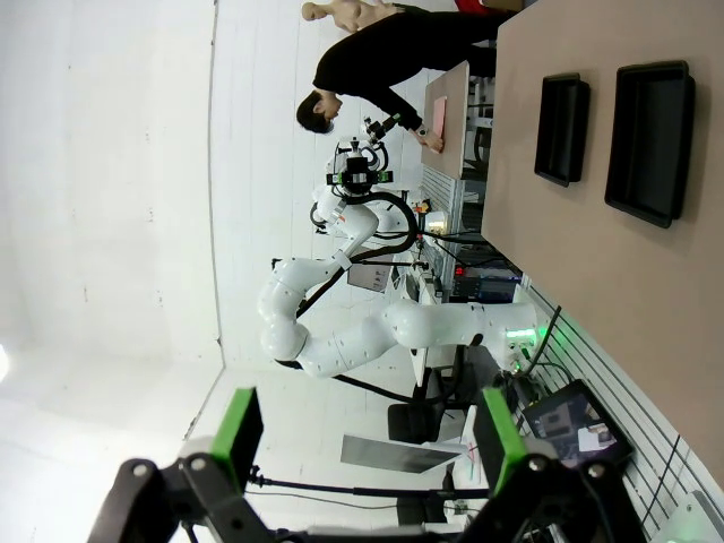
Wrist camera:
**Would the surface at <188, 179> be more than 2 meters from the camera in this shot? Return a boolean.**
true

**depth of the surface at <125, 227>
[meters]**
About 3.319 meters.

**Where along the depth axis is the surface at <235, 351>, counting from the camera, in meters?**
Maybe 3.860 meters.

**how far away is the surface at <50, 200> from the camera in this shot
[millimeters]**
3144 millimeters or so.

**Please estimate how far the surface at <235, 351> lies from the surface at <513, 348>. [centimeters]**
approx 333.6 centimeters

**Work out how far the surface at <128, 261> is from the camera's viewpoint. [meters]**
I'd estimate 3.431 meters.

